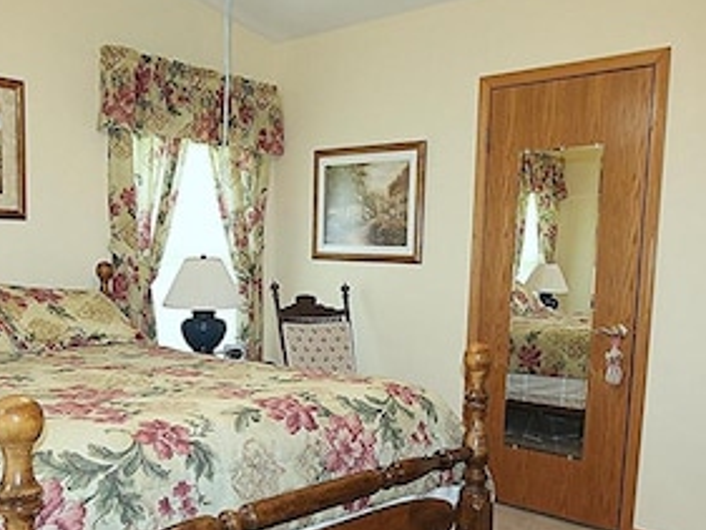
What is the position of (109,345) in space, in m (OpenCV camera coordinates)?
(-1.09, 0.36, 3.45)

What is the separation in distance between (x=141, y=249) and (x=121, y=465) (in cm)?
282

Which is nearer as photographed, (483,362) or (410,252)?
(483,362)

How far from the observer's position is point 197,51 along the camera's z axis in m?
4.61

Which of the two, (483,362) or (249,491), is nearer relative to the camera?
(249,491)

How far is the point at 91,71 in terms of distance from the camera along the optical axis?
4.10 meters

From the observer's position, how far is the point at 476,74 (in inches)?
164

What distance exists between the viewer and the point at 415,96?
4.40m

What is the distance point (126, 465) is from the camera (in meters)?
1.59

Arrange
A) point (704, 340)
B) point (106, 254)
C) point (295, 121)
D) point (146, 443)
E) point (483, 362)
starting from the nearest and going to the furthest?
point (146, 443) < point (483, 362) < point (704, 340) < point (106, 254) < point (295, 121)

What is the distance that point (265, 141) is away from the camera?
4.84m

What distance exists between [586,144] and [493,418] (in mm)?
1404

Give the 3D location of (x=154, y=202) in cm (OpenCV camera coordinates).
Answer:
(-110, -34, 438)

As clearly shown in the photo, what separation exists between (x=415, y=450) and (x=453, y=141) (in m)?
2.26

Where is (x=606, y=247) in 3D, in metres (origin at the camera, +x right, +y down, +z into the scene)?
(1.14, -0.07, 3.76)

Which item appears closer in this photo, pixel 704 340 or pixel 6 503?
pixel 6 503

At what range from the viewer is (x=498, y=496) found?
410cm

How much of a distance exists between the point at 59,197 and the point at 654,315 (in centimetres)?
288

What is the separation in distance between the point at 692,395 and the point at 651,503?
20.6 inches

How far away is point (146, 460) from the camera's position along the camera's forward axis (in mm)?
1631

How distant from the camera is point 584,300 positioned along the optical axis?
382 centimetres

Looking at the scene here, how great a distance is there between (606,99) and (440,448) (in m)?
2.04

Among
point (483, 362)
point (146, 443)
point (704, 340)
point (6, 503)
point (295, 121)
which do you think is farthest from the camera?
point (295, 121)
